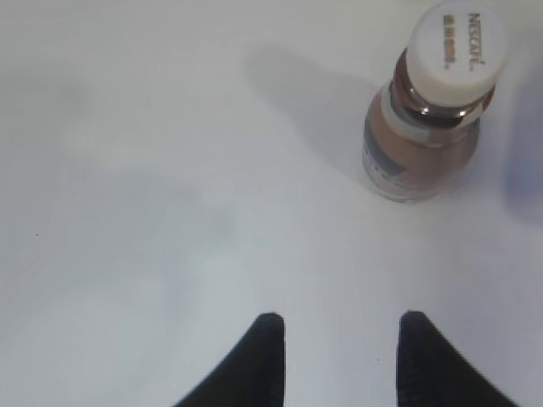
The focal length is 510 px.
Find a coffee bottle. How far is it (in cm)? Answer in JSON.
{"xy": [430, 108], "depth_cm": 18.4}
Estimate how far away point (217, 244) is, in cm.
32.7
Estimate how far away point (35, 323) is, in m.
0.33
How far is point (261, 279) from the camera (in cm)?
32.3
